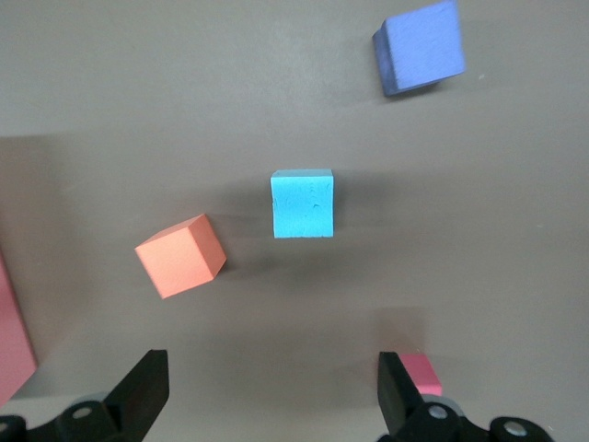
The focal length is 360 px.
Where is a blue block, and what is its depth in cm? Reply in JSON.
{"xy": [301, 192], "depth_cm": 33.5}
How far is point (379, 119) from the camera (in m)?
0.37
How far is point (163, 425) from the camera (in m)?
0.49
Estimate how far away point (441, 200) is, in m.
0.39
